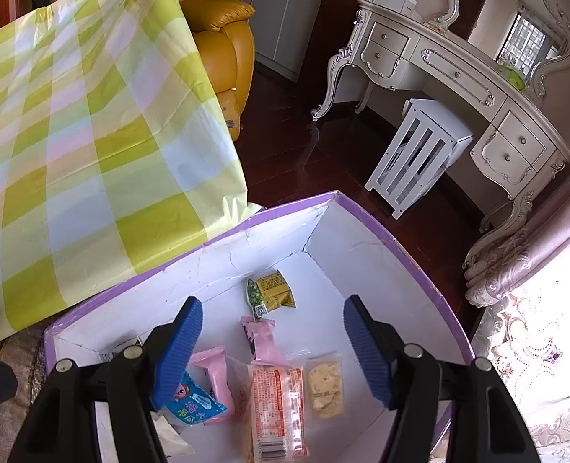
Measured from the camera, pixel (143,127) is 0.204 meters away.
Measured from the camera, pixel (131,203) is 0.165 meters away.
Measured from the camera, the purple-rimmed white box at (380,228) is 0.245 meters away.
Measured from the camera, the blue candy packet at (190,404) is 0.177 meters away.
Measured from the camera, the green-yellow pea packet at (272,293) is 0.279 meters away.
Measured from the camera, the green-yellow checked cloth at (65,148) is 0.178 meters away.
